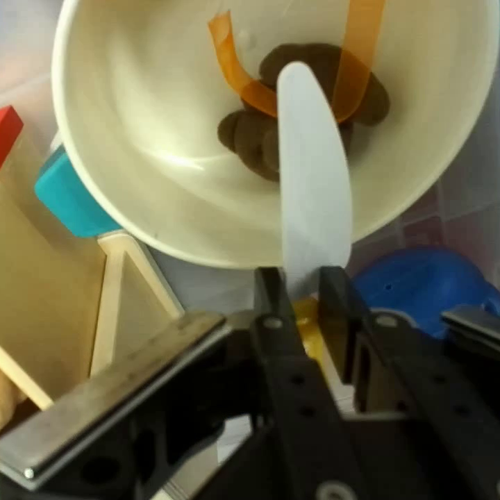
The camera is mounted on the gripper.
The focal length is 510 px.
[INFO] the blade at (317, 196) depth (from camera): 6.4 in.
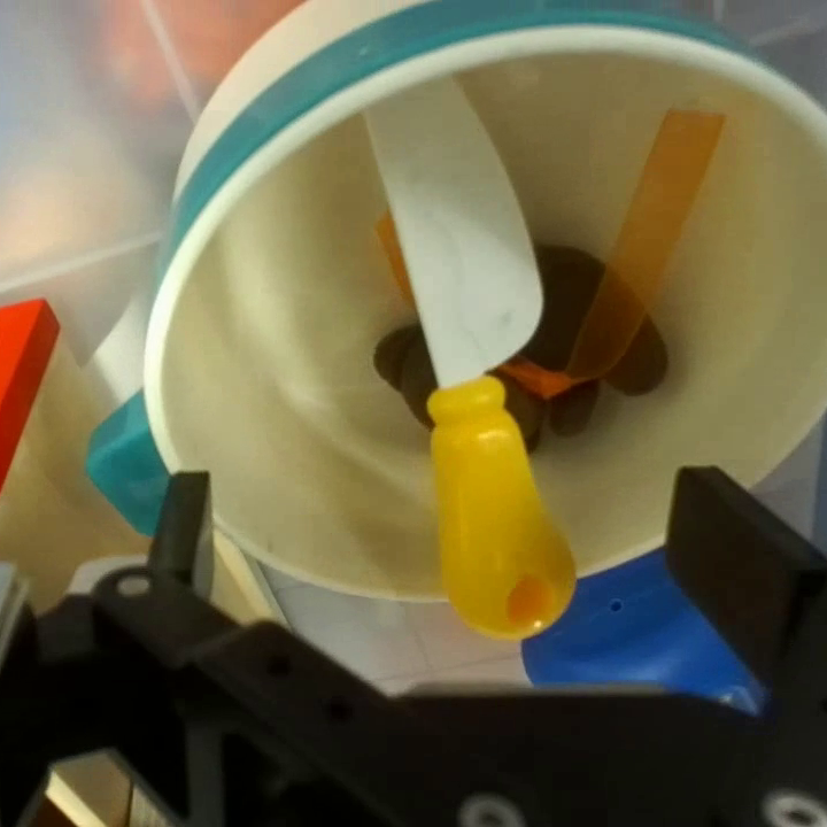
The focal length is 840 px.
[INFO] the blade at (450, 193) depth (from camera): 6.2 in.
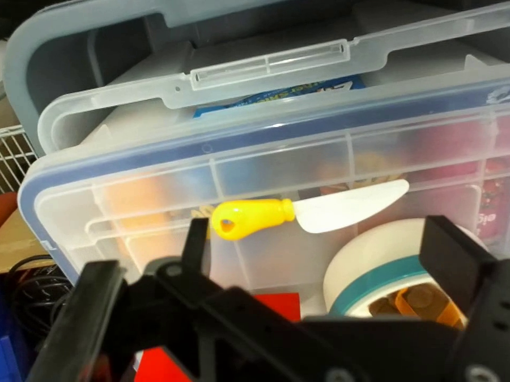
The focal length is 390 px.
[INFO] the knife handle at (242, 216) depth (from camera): 10.1 in.
